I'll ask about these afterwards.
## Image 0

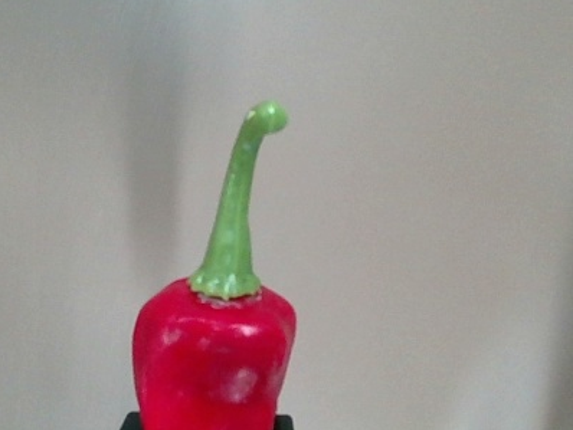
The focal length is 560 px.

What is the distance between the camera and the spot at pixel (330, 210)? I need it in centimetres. approximately 37.4 centimetres
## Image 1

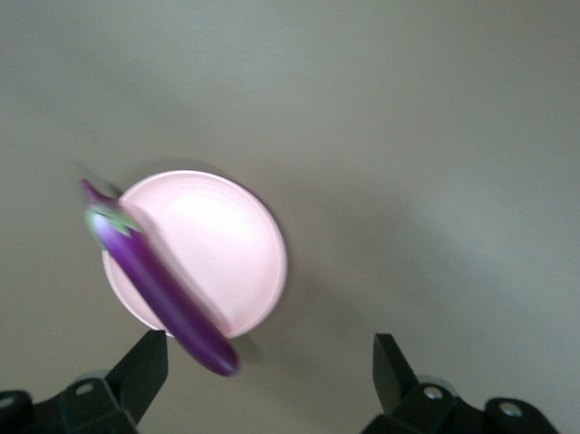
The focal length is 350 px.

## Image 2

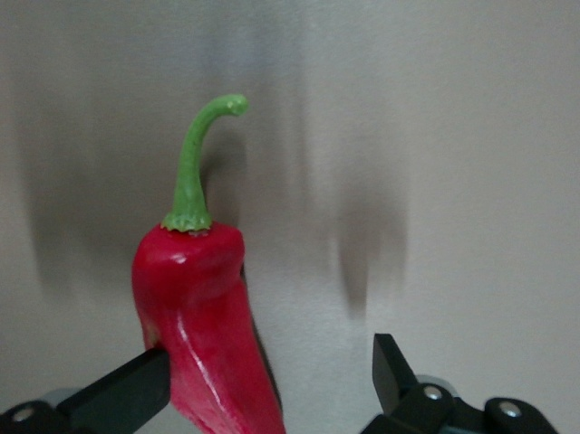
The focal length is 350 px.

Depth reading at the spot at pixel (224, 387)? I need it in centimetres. approximately 13.3 centimetres
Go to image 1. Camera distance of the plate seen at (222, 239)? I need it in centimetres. approximately 39.1 centimetres
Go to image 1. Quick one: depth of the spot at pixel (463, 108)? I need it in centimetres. approximately 35.3 centimetres
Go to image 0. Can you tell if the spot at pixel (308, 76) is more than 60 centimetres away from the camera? no
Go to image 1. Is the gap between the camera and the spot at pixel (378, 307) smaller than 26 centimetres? no
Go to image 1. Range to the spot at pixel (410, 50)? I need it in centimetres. approximately 34.2 centimetres
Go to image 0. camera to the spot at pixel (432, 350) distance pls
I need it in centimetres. approximately 40.3 centimetres
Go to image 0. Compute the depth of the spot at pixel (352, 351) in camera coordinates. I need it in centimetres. approximately 38.7 centimetres
